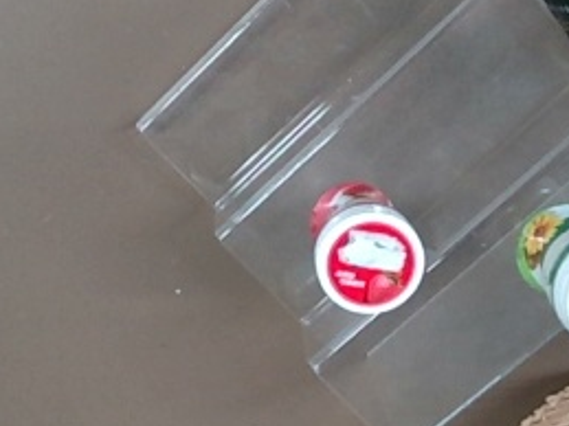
### The spot at (436, 249) is how far from the camera (inches)?
23.5 inches

### Need depth of the spot at (394, 339) from the camera. I need it in inches.
22.2 inches

### What depth does the camera see the spot at (82, 398) at (inches)?
25.0 inches

### How far back from the lens is the spot at (132, 424) (inches)?
25.2 inches

### How far into the scene is the spot at (517, 130), counting from the camera (inches)?
23.5 inches

